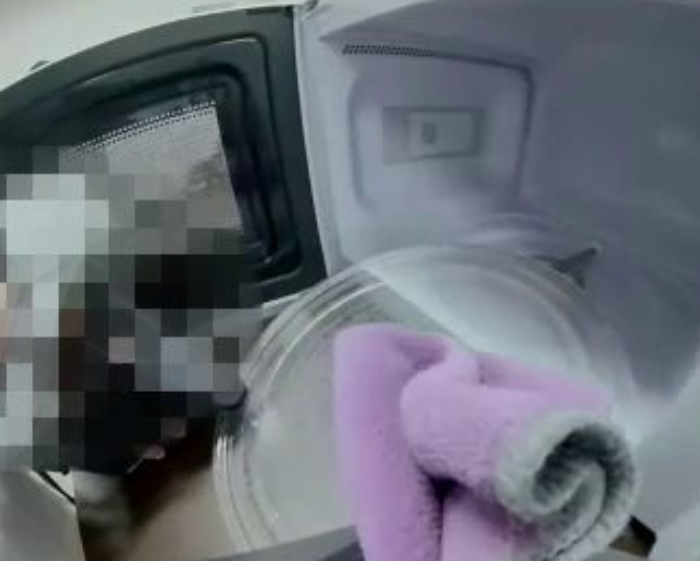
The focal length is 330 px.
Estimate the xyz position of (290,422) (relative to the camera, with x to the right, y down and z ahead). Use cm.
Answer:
(-4.2, 9.0, 20.7)

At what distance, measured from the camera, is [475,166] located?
0.380 m

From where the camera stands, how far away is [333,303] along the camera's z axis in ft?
0.858

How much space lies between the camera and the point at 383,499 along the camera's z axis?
0.069m

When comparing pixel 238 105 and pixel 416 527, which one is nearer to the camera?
pixel 416 527

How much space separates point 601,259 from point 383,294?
0.229 metres

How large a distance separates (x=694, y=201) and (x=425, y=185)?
0.275 m

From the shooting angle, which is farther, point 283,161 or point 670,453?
point 283,161

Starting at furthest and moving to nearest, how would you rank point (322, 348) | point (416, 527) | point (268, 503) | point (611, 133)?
point (611, 133) → point (322, 348) → point (268, 503) → point (416, 527)

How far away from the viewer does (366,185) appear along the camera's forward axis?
1.058 ft

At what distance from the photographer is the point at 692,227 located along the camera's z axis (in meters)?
0.214

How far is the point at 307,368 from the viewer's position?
9.18 inches

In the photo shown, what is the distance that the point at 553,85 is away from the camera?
0.318 meters

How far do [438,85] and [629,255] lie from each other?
264 mm

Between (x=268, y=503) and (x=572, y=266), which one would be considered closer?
(x=268, y=503)

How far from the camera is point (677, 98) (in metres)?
0.196

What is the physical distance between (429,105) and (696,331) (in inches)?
13.02

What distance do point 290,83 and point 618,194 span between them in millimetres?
333

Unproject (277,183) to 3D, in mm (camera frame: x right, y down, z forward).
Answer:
(-60, -79, 284)

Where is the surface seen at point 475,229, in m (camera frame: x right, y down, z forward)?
(0.140, -0.063, 0.367)

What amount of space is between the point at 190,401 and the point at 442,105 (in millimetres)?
348

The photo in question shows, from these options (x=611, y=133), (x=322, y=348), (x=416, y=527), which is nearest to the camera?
(x=416, y=527)

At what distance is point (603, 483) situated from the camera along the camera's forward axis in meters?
0.046
